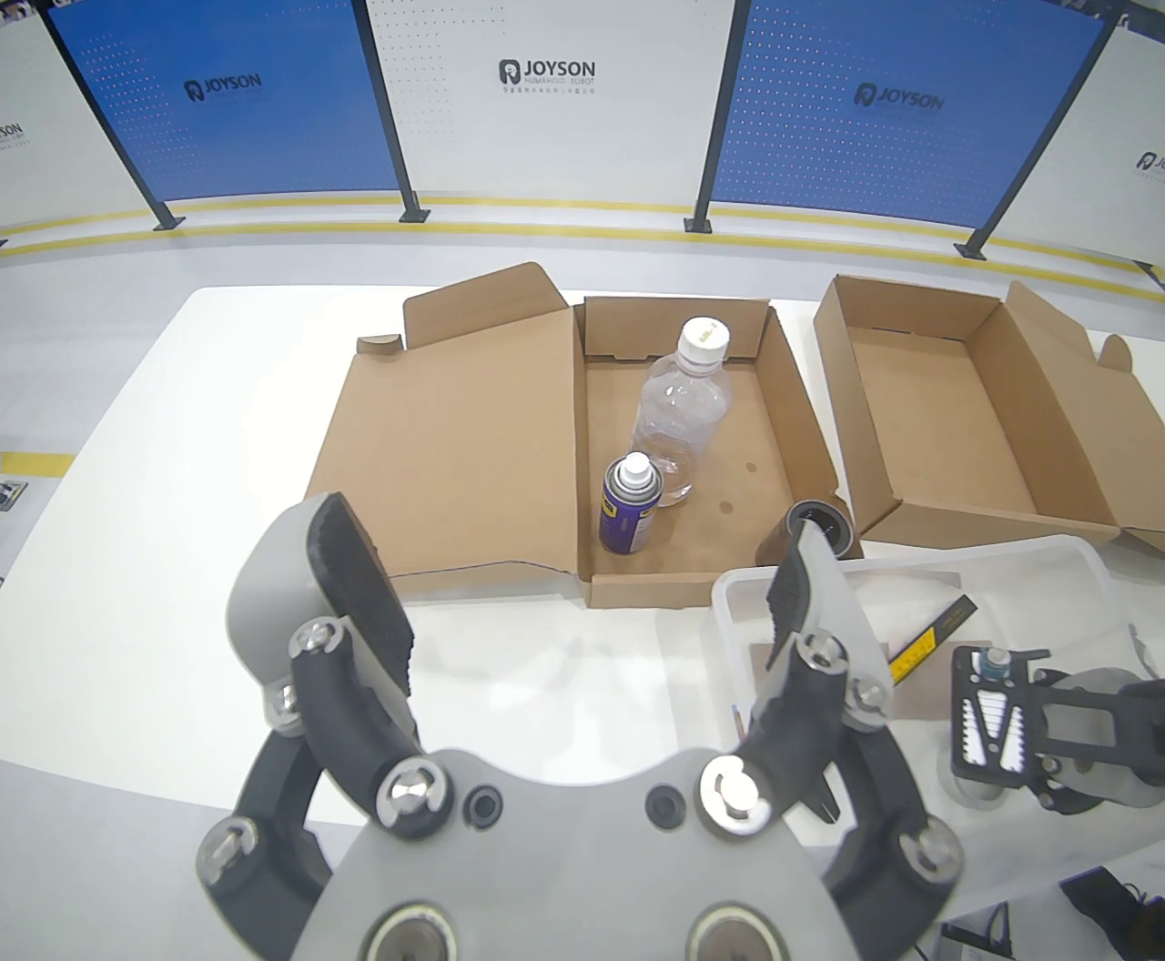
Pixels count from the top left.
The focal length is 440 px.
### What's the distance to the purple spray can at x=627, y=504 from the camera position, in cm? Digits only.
31.9

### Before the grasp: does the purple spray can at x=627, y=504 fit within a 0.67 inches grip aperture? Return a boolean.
False

